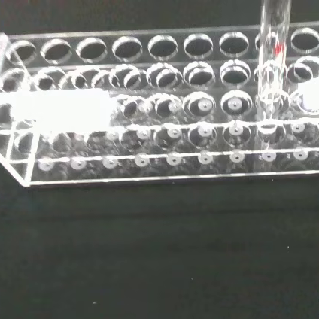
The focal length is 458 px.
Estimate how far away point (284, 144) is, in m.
0.31
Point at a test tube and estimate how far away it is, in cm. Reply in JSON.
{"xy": [272, 61], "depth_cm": 27.8}
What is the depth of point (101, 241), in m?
0.32
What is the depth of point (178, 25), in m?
0.41
